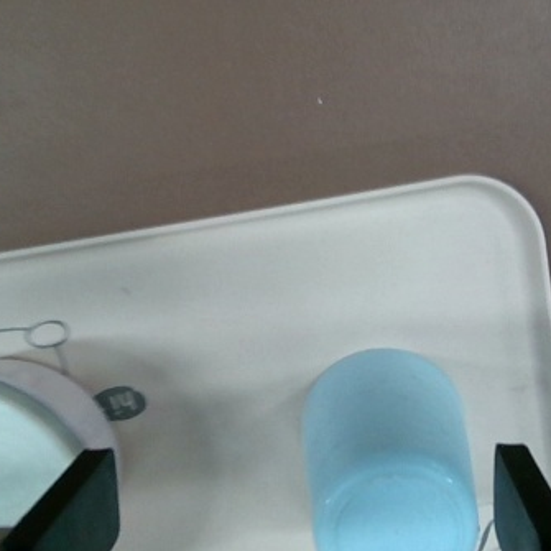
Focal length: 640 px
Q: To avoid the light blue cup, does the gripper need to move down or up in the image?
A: Up.
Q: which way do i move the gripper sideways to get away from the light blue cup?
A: Left.
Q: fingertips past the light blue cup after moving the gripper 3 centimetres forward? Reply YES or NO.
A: NO.
